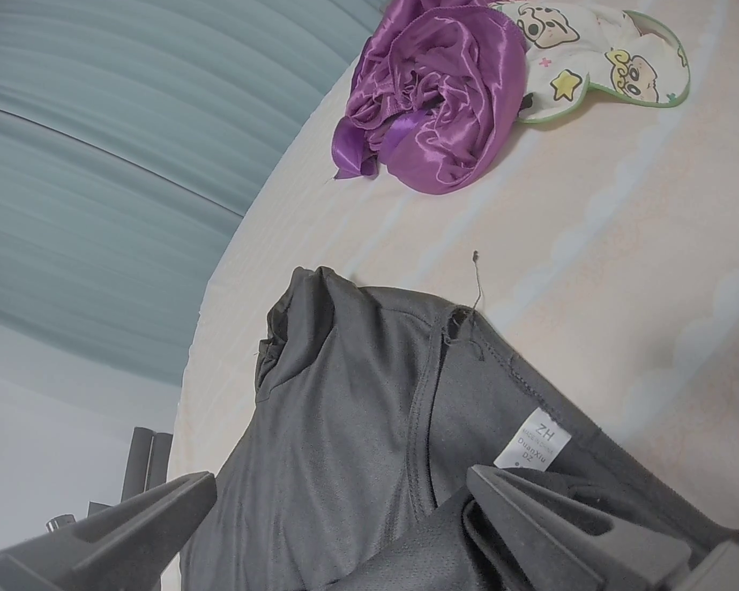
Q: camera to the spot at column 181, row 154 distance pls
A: About 119.9 centimeters
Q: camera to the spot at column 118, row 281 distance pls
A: About 142.2 centimeters
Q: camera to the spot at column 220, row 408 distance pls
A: About 40.8 centimeters
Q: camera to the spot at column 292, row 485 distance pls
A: About 18.2 centimeters
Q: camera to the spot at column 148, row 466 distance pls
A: About 130.4 centimeters
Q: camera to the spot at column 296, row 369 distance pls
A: About 24.6 centimeters
